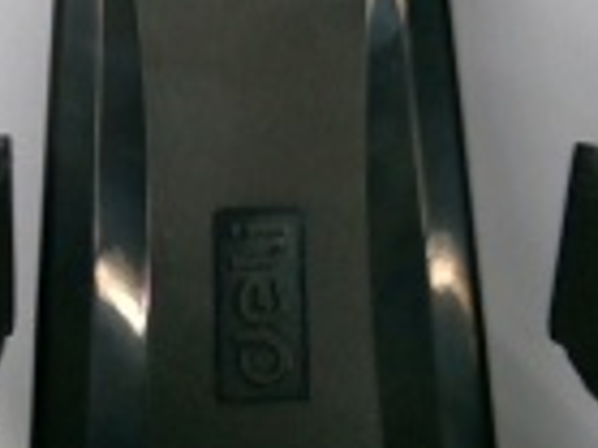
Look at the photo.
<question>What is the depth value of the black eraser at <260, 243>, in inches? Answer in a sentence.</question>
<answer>The camera is separated from the black eraser at <260, 243> by 4.0 in.</answer>
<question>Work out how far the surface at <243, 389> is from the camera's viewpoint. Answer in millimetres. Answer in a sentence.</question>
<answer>The distance between the lens and the surface at <243, 389> is 98 mm.</answer>
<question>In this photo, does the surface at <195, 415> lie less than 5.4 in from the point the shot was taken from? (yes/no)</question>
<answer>yes</answer>
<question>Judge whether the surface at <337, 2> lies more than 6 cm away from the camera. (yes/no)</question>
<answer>yes</answer>
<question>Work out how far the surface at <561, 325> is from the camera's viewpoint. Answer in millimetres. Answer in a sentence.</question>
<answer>The surface at <561, 325> sits 99 mm from the camera.</answer>
